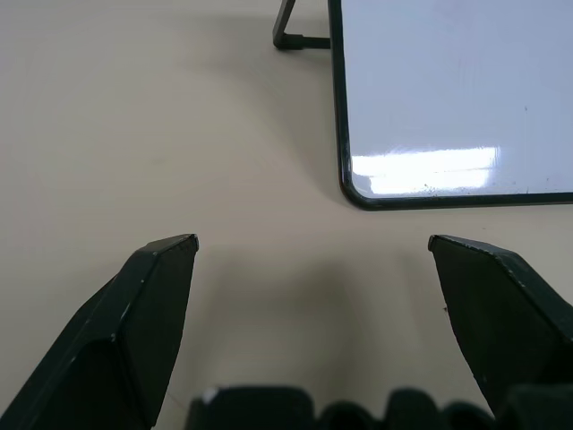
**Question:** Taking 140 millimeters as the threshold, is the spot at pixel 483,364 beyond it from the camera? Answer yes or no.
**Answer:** No

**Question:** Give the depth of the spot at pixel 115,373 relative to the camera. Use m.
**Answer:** 0.061 meters

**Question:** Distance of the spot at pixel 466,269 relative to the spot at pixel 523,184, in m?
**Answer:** 0.067 meters

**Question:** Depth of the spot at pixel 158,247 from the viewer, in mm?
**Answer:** 81 millimeters

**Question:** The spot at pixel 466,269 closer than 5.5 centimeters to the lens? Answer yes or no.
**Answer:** No

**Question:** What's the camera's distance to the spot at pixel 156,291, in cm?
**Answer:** 7.1 centimeters

